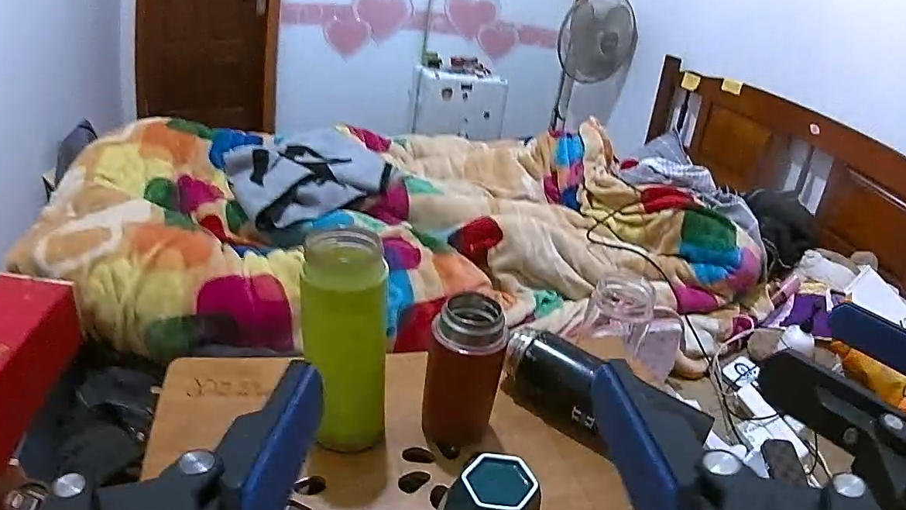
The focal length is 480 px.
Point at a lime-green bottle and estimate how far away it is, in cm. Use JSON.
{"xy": [345, 267], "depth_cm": 30.0}
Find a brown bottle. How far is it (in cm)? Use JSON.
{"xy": [470, 326], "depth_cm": 34.2}
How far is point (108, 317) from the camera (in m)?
0.51
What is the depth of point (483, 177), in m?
1.18
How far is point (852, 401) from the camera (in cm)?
10.0
